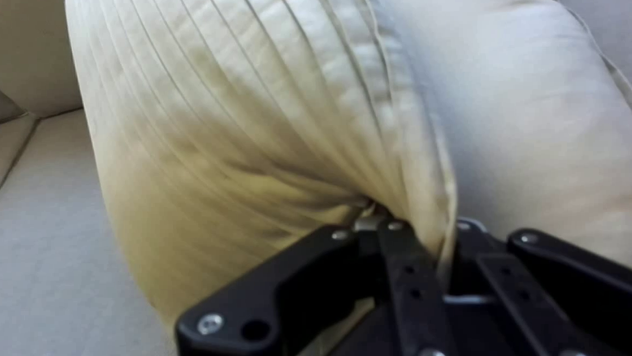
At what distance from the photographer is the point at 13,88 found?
0.802m

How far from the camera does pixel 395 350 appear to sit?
0.248 ft

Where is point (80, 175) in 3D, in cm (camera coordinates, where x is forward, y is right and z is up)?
(66.8, -38.8, 0.5)

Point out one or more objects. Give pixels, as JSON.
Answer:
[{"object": "striped pillow", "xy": [237, 113]}]

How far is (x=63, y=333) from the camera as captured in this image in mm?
513

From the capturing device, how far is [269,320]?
3.56 inches

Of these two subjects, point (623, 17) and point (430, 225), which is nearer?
point (430, 225)

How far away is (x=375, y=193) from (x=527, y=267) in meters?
0.051

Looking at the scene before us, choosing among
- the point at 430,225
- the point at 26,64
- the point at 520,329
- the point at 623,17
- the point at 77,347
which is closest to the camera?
the point at 520,329

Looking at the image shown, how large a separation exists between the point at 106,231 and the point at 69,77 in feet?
1.190

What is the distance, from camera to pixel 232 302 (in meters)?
0.093

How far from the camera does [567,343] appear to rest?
7.2 cm

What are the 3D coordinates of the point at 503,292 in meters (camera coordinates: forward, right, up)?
(0.090, 0.043, -0.026)

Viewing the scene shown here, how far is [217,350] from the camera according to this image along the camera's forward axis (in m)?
0.081

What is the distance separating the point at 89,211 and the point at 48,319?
15.6 cm

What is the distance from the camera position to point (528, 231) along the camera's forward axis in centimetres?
12.5

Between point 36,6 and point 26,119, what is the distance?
1.086 ft

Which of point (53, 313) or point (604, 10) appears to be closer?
point (604, 10)
